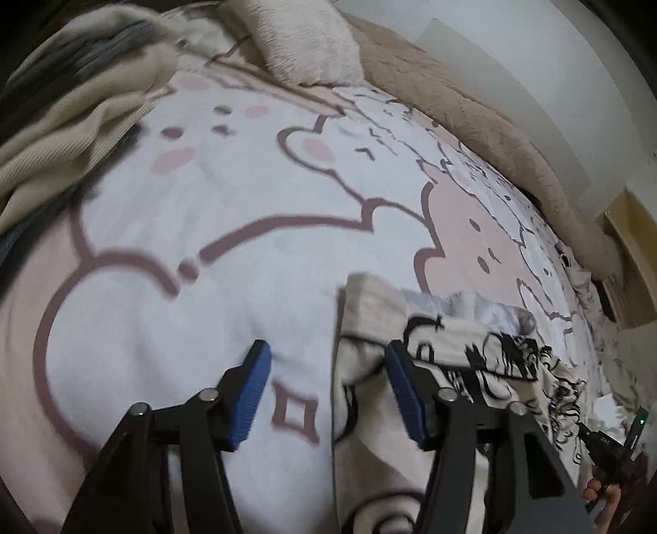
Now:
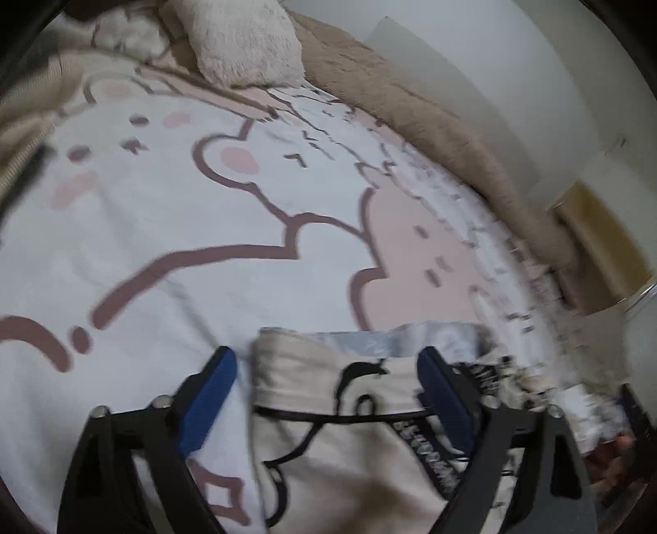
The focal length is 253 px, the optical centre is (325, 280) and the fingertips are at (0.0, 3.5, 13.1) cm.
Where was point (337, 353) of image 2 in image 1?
[406, 303]
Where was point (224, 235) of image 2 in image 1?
[313, 207]
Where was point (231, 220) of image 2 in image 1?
[317, 197]
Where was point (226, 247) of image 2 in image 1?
[316, 217]
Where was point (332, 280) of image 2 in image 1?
[400, 253]
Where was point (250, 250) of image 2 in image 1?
[334, 221]
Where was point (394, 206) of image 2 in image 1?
[451, 200]
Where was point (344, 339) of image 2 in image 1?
[410, 296]
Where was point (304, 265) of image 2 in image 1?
[377, 238]
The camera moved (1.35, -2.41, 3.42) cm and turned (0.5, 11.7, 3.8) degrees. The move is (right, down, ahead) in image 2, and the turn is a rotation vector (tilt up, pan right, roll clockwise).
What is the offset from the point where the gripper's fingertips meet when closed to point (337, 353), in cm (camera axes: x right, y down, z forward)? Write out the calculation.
Match in image 1: (406, 303)
Lens distortion: small
Corrected for the turn = (406, 303) rotated by (-0.5, -11.7, -3.8) degrees = (353, 301)
Disparity in y = 301 - 353 = -52 px
Pixels from centre = 301 - 280 = 21 px
Depth = (focal length * move down - pixels from centre * move ahead) / disparity = (253 * (-2.41) - 21 * 3.42) / (-52) = (-609.73 - 71.82) / (-52) = -681.55 / (-52) = 13.1 cm
Right of the camera = (x - centre x) * depth / focal length = (337 - 325) * 13.1 / 253 = 0.6 cm
Down from the camera = (y - centre y) * depth / focal length = (353 - 280) * 13.1 / 253 = 3.8 cm
From the fingertips = (right, down, depth) - fingertips = (0.6, 3.8, 13.1) - (0.0, 3.5, 13.1) = (0.6, 0.3, 0.0) cm
Between the fingers? yes
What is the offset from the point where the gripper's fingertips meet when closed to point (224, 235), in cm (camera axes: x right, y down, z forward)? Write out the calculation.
Match in image 1: (313, 207)
Lens distortion: too large to triangulate
Depth by eye: about 15.1 cm
Right of the camera: about -6.5 cm
Down from the camera: about -2.9 cm
From the fingertips = (right, down, depth) - fingertips = (-6.5, -2.9, 15.1) - (0.0, 3.5, 13.1) = (-6.5, -6.4, 2.0) cm
Between the fingers? no
